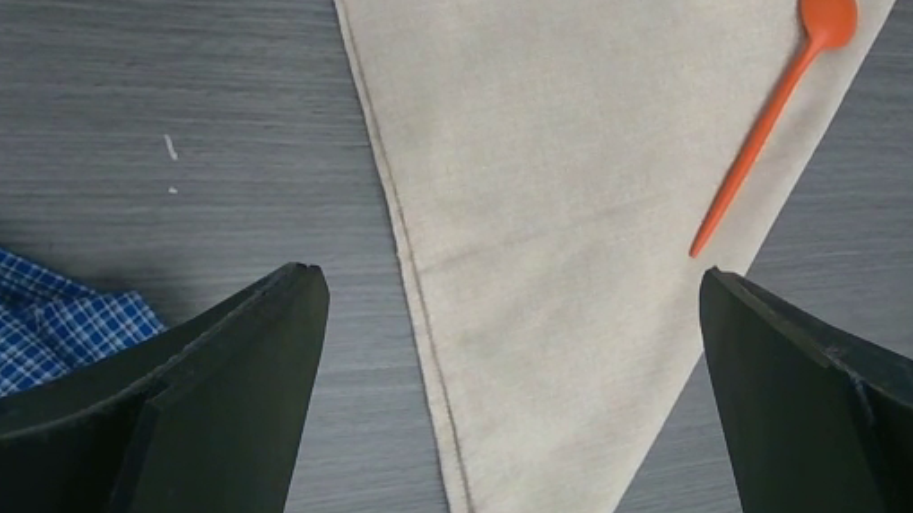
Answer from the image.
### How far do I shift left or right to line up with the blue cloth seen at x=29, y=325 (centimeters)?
18.0 to the left

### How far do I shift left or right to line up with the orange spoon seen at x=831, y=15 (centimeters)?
17.1 to the right

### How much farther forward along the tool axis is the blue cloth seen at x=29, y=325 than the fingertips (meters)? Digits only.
0.047

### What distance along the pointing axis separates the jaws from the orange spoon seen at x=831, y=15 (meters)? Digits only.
0.236

